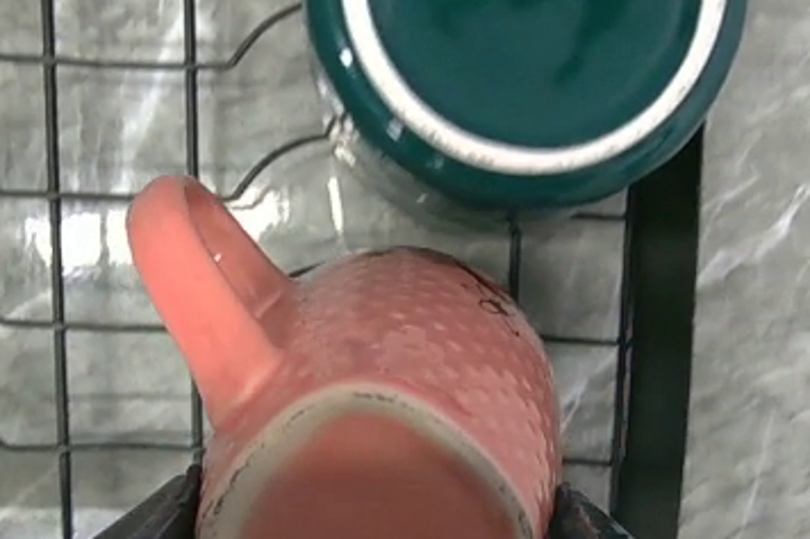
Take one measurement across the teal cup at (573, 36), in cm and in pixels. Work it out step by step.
Actual size ≈ 7.9 cm
Edge pixels: (310, 36), (740, 36)
Apparent size = 740 - 310 = 430 px
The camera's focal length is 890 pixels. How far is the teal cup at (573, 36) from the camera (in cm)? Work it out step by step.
Depth = focal length * actual size / apparent size = 890 * 7.9 / 430 = 16.4 cm
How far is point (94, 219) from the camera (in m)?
0.265
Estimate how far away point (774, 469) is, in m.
0.294
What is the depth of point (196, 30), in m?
0.259
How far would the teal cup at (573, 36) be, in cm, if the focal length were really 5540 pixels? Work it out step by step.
Depth = focal length * actual size / apparent size = 5540 * 7.9 / 430 = 101.8 cm
